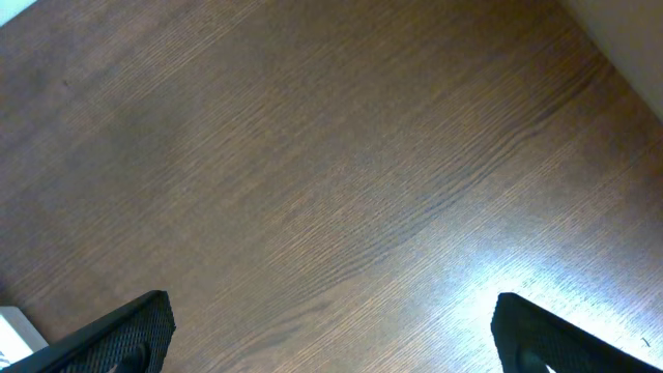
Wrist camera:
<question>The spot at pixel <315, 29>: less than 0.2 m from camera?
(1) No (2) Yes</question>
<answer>1</answer>
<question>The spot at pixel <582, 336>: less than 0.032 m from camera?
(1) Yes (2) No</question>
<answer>2</answer>
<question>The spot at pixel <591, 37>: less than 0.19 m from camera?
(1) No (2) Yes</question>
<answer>1</answer>
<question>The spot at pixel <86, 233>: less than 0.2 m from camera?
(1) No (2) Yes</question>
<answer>1</answer>
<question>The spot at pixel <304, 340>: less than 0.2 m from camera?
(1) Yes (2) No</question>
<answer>2</answer>
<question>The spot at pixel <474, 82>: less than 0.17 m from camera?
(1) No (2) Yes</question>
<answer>1</answer>
